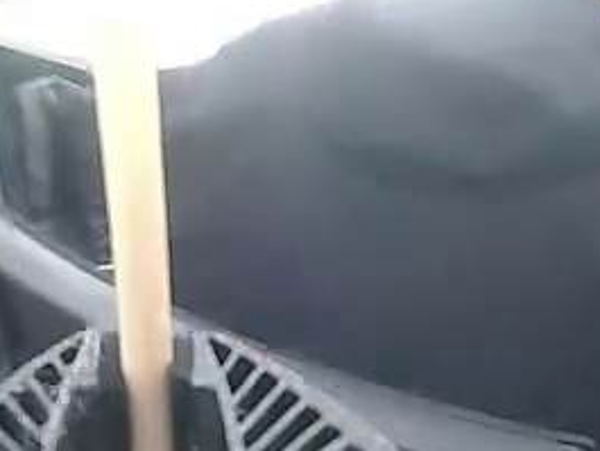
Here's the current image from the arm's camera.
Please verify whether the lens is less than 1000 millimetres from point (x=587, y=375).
yes
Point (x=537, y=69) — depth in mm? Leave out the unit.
573
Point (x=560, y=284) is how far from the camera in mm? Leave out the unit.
555
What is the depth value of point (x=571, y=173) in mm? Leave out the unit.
561
